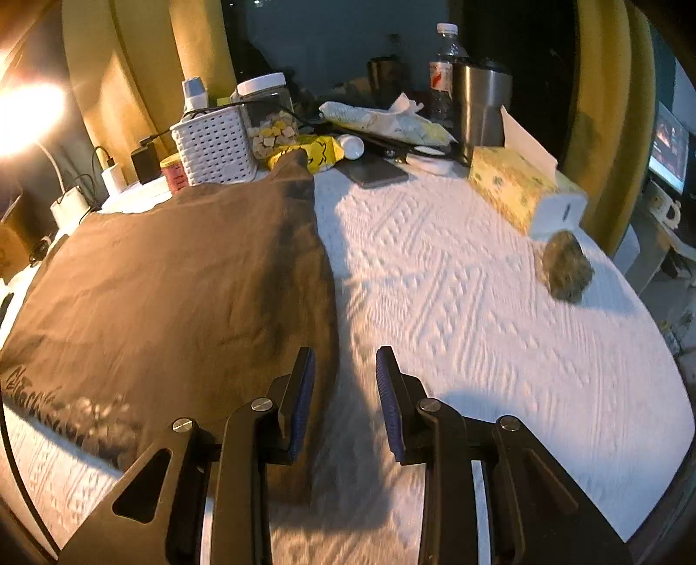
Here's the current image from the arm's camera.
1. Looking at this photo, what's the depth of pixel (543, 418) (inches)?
4.1 inches
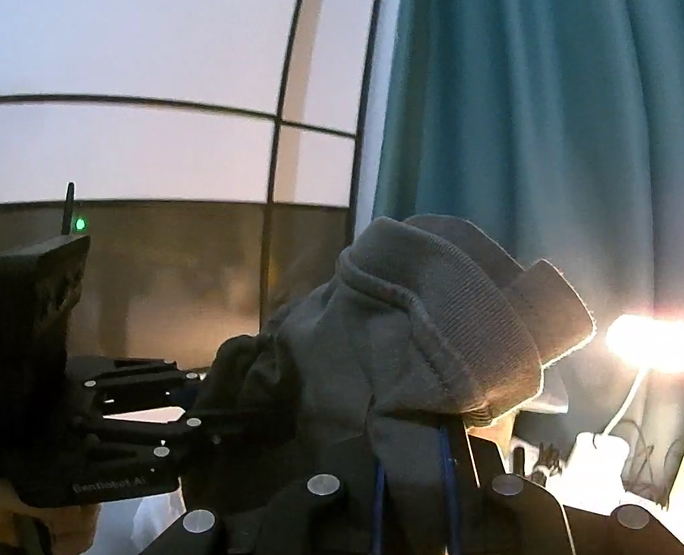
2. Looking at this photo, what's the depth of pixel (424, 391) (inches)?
4.0 inches
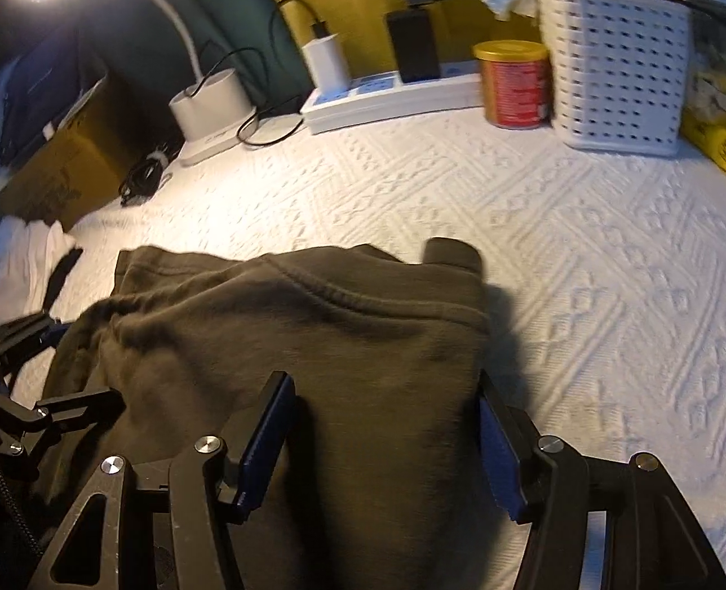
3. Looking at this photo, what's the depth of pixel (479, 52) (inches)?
7.5 inches
